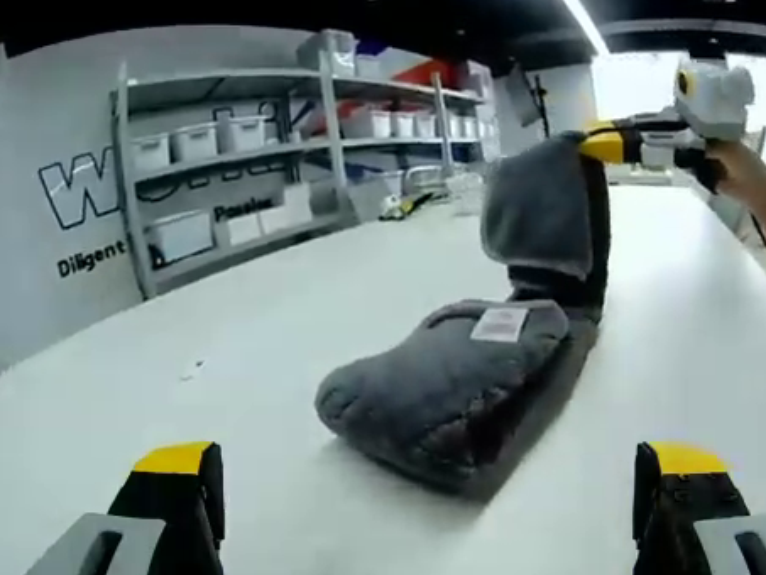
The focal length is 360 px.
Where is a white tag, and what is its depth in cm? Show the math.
Position in the image: (499, 325)
Opposite edges: (476, 325), (523, 325)
Apparent size = 523 - 476 = 47 px
Physical size ≈ 3.1 cm
Depth = focal length * physical size / apparent size = 360 * 3.1 / 47 = 23.7 cm
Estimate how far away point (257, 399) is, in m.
0.272
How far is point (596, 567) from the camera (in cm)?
10.4
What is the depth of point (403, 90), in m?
3.118
